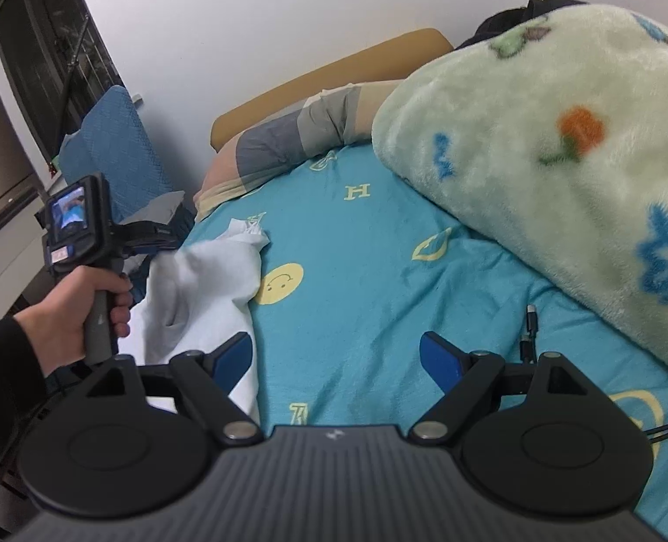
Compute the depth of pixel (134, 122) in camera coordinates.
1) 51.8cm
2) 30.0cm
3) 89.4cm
3
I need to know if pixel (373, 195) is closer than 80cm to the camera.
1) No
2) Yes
2
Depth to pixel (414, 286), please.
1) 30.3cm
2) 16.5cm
1
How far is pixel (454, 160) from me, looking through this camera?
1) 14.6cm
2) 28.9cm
2
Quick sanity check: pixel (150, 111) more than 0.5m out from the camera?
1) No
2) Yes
2
